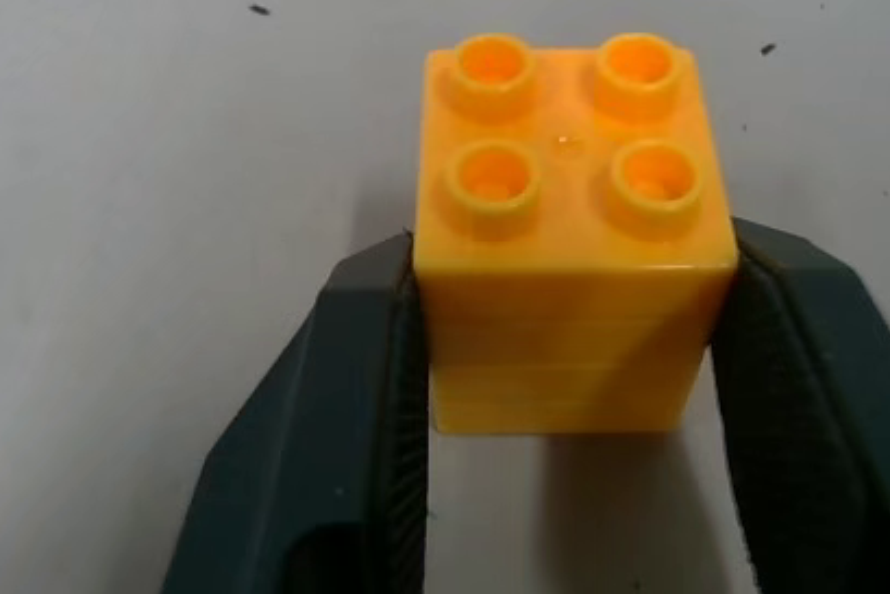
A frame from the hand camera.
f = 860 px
Q: More than 70 mm wide: is that true of the yellow-orange cube?
A: No
Q: how big is the yellow-orange cube lengthwise
A: 45 mm
